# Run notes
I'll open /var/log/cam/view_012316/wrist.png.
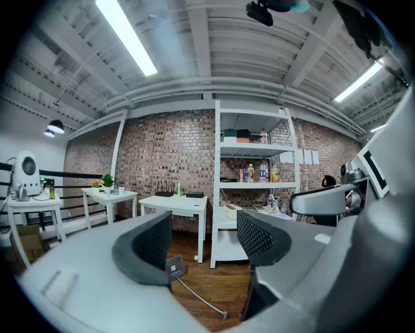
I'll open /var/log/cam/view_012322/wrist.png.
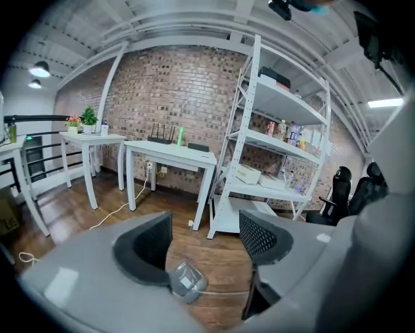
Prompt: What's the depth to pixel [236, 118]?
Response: Close to 118 cm.

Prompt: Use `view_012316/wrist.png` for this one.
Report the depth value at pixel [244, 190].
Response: The depth is 151 cm.

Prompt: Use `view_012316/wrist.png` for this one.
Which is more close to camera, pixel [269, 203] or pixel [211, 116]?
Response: Pixel [269, 203] is closer to the camera.

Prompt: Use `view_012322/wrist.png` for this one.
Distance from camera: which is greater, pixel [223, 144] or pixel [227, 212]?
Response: Pixel [223, 144] is further away.

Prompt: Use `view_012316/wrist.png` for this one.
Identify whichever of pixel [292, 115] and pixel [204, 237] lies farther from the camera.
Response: Pixel [292, 115], I'd say.

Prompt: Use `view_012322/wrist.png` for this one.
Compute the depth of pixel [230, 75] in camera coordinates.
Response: Somewhere near 104 cm.

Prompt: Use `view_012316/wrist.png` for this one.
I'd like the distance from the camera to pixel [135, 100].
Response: The camera is 155 cm from pixel [135, 100].

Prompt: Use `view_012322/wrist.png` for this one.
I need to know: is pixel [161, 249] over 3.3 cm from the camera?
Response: Yes.

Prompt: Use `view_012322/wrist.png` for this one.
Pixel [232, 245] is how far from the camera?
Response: Around 79 cm.

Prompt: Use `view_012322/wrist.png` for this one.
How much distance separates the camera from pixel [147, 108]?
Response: Close to 116 cm.

